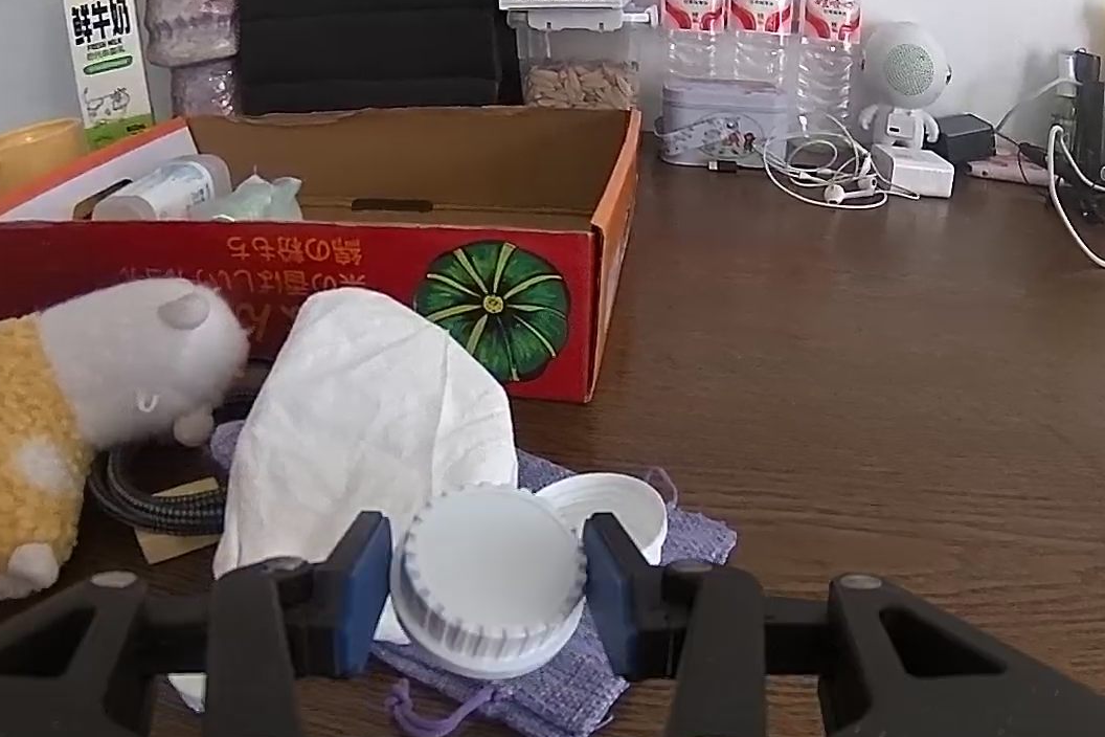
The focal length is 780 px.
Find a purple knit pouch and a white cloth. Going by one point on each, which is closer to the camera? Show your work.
Purple knit pouch: at (558, 705), depth ≈ 17.0 cm
White cloth: at (371, 411), depth ≈ 22.5 cm
Comparison: 17.0 < 22.5
Closer to the camera: purple knit pouch
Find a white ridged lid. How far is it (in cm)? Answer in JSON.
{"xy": [488, 572], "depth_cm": 12.9}
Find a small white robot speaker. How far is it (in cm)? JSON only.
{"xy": [906, 71], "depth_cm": 58.6}
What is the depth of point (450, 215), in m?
0.504
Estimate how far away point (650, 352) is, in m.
0.336
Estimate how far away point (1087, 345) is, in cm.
32.1
